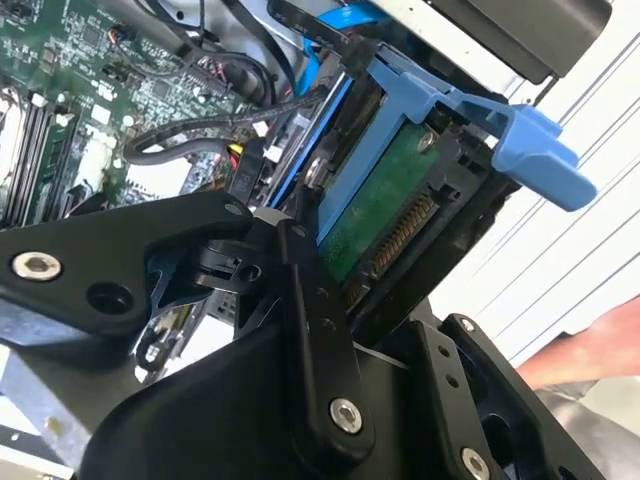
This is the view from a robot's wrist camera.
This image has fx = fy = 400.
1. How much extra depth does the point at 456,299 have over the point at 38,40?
11.4 cm
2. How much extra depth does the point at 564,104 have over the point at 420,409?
23.3 cm
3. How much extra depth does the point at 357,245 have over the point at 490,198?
2.6 cm
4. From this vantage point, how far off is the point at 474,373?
10.6 cm
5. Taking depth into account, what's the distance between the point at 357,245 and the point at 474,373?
4.7 cm
